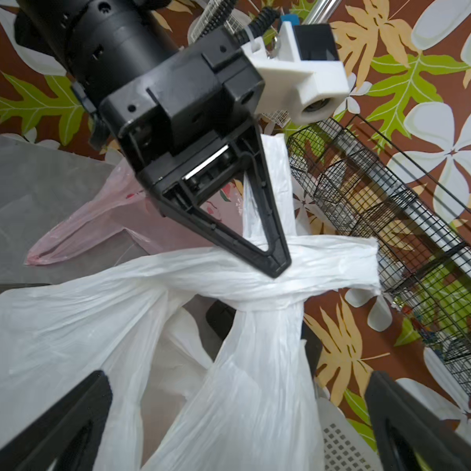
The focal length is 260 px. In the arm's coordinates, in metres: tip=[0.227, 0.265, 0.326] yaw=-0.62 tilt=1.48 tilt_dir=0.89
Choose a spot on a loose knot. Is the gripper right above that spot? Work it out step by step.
Loose knot: pixel (269, 286)
Where the gripper would land: (158, 455)
Offset right in the picture ≈ 0.022 m
Offset up in the picture ≈ 0.061 m
Picture right, in the arm's axes = (cos(yaw), sin(yaw)) = (cos(-0.62), sin(-0.62)) = (0.814, -0.581)
Picture up, in the arm's axes = (-sin(yaw), cos(yaw)) = (0.581, 0.814)
Move = offset right × picture right + offset up × picture up = 0.022 × (0.814, -0.581) + 0.061 × (0.581, 0.814) = (0.053, 0.037) m
Target = tip + move = (0.227, 0.265) + (0.053, 0.037) = (0.280, 0.302) m
Distance to move = √(0.053² + 0.037²) = 0.065 m
Lined up (within 0.02 m)? 0.065 ≥ 0.02, so no
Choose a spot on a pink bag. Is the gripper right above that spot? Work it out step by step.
Pink bag: pixel (90, 220)
Where the gripper would land: (158, 455)
Offset right in the picture ≈ -0.139 m
Offset up in the picture ≈ 0.336 m
Picture right, in the arm's axes = (cos(yaw), sin(yaw)) = (cos(-0.62), sin(-0.62)) = (0.814, -0.581)
Picture up, in the arm's axes = (-sin(yaw), cos(yaw)) = (0.581, 0.814)
Move = offset right × picture right + offset up × picture up = -0.139 × (0.814, -0.581) + 0.336 × (0.581, 0.814) = (0.082, 0.354) m
Target = tip + move = (0.227, 0.265) + (0.082, 0.354) = (0.309, 0.619) m
Distance to move = √(0.082² + 0.354²) = 0.363 m
Lined up (within 0.02 m)? 0.363 ≥ 0.02, so no
